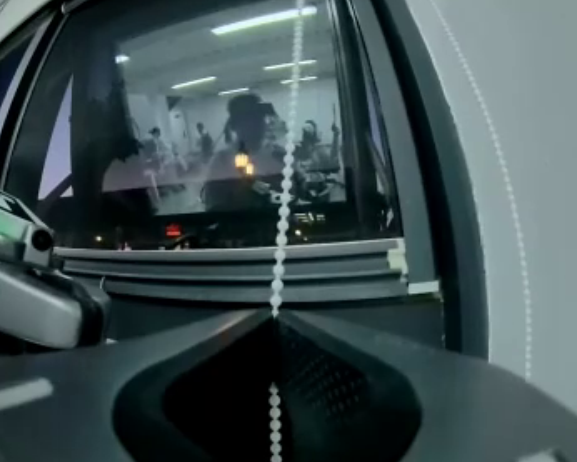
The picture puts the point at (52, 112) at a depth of 41cm.
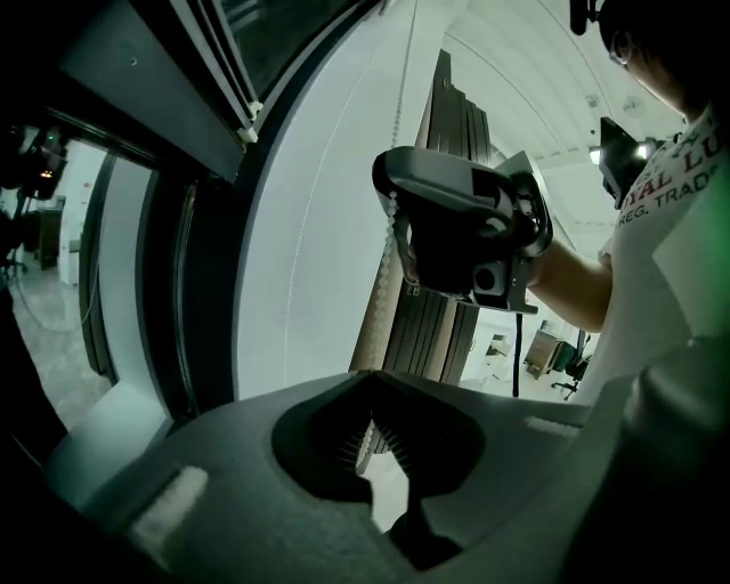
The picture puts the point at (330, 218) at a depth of 28cm.
